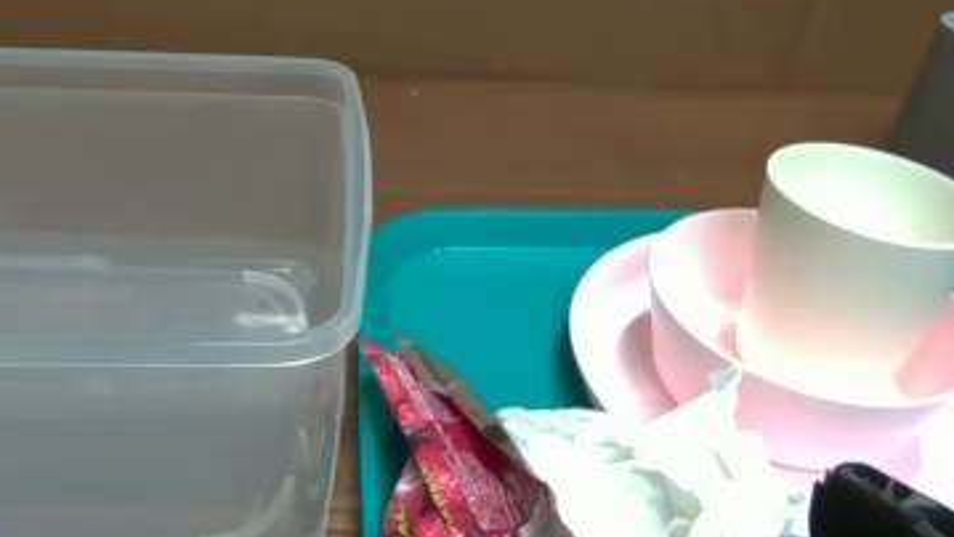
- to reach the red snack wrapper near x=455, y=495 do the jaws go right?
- yep
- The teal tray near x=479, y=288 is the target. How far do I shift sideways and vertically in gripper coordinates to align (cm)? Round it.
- right by 4 cm / down by 14 cm
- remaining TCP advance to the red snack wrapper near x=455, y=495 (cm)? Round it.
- 12 cm
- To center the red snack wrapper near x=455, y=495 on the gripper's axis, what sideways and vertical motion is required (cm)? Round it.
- right by 2 cm / down by 12 cm
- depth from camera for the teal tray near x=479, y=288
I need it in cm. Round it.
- 40 cm
